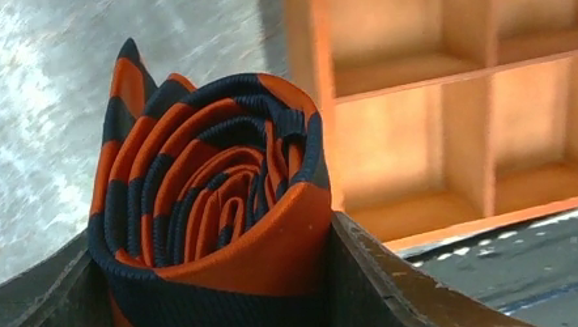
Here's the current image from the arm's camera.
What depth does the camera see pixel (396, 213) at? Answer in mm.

about 339 mm

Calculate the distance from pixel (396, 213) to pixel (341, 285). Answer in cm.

about 22.1 cm

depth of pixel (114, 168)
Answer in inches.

about 5.4 in

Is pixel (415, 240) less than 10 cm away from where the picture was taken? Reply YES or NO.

NO

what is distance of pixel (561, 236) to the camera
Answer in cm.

about 40.3 cm

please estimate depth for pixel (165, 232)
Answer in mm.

about 130 mm

